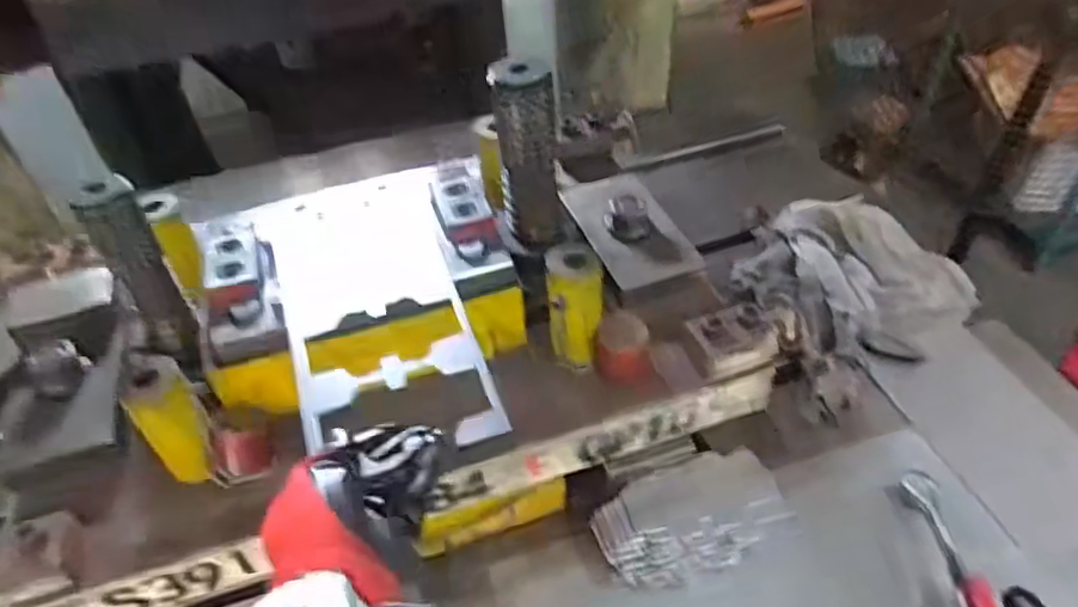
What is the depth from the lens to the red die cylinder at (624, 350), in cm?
58.2
